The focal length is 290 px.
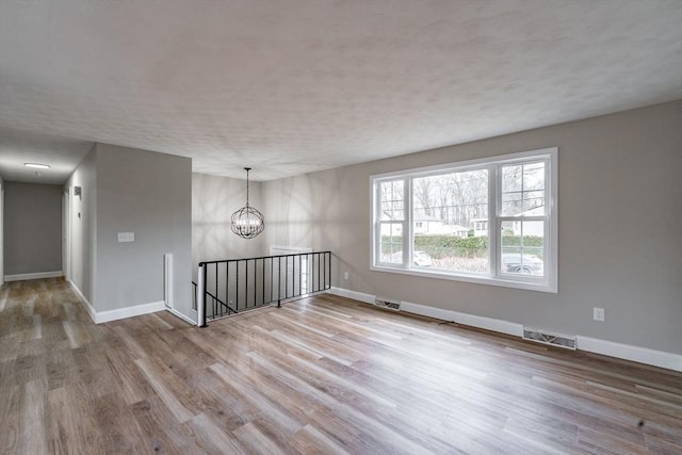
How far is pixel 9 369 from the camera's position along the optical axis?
2639 millimetres

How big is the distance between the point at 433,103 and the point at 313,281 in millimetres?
4140

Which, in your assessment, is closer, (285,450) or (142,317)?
(285,450)

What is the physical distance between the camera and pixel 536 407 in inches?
83.7

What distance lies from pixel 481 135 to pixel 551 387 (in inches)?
108

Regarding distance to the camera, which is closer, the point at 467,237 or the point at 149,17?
the point at 149,17

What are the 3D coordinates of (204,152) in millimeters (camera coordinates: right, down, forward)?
(-2155, -1174, 4504)

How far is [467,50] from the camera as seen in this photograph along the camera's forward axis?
6.13ft

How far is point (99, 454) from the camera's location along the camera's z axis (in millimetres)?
1665

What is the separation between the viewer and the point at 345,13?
1.53 metres

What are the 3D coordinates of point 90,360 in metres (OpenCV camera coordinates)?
(-2.48, 1.32, 2.83)

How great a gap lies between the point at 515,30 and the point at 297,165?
4.12m

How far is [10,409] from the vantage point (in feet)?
6.79

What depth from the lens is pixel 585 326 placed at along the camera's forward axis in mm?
3051

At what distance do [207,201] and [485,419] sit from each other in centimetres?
646

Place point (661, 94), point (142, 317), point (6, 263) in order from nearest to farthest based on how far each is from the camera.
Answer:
point (661, 94) < point (142, 317) < point (6, 263)

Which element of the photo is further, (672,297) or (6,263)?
(6,263)

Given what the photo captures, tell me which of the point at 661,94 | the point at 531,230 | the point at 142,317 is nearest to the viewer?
the point at 661,94

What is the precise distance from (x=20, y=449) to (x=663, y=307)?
5.04m

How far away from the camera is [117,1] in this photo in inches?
56.5

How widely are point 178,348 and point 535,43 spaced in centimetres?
407

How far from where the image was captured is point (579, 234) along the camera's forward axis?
307 centimetres

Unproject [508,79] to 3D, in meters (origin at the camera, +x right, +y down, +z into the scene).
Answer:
(1.31, -1.16, 2.24)
